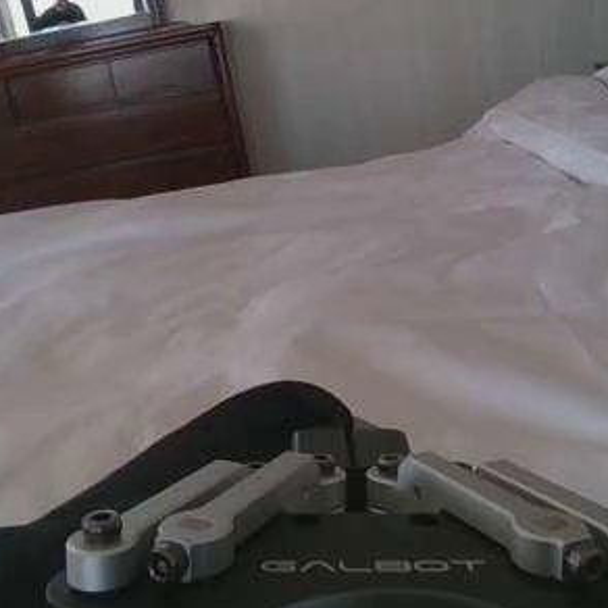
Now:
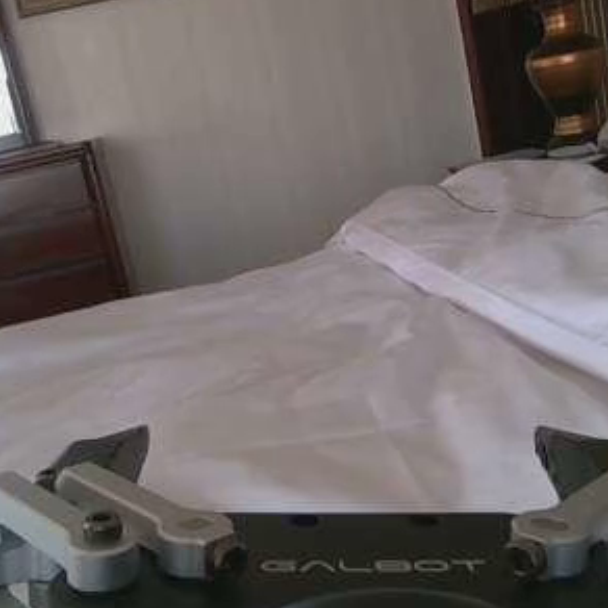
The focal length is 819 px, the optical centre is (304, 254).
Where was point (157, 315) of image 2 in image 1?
[295, 192]
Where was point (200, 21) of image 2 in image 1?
out of view
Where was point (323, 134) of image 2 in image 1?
[456, 25]
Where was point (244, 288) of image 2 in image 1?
[383, 171]
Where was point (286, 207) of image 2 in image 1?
[411, 100]
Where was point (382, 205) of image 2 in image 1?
[530, 93]
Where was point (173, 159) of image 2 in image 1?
[300, 45]
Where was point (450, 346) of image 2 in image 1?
out of view
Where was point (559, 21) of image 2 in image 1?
out of view
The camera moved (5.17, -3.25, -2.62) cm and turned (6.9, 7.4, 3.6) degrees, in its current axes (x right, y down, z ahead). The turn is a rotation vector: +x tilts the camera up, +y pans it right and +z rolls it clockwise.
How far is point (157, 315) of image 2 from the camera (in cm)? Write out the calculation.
Match in image 1: (295, 192)
Lens distortion: small
Without the rotation = (295, 192) rotated by (-6.9, -7.4, -3.6) degrees = (188, 295)
Parallax in x = 188 - 157 = 31 px
Pixels from centre = 188 - 304 = -116 px
Depth = (focal length * move right - pixels from centre * move ahead) / parallax = (819 * 5.17 - (-116) * (-2.62)) / 31 = (4234.23 - 303.92) / 31 = 3930.31 / 31 = 126.8 cm
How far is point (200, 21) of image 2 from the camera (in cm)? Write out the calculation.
Match in image 1: out of view, so can't triangulate
Estimated depth ~ 321.4 cm
